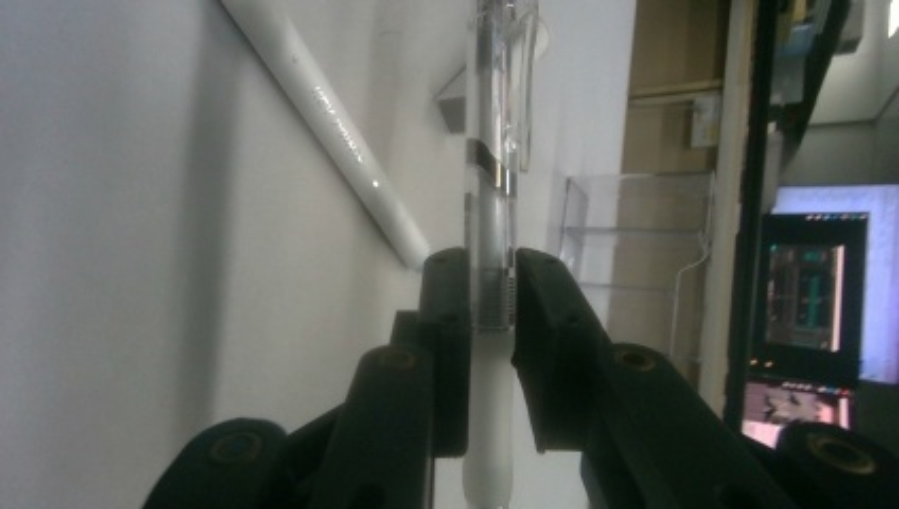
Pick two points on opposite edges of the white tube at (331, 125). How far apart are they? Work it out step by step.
True size ≈ 1.2 cm
Edges: (316, 137), (347, 115)
Apparent size = √((347 - 316)² + (137 - 115)²) = 38 px
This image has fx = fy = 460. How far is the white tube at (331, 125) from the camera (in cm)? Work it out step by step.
Depth = focal length × true size / apparent size = 460 × 1.2 / 38 = 14.5 cm
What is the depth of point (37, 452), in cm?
9.7
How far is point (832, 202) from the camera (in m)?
2.97
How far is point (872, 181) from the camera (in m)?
3.05
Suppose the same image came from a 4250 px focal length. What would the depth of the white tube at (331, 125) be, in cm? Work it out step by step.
Depth = focal length × true size / apparent size = 4250 × 1.2 / 38 = 134.2 cm
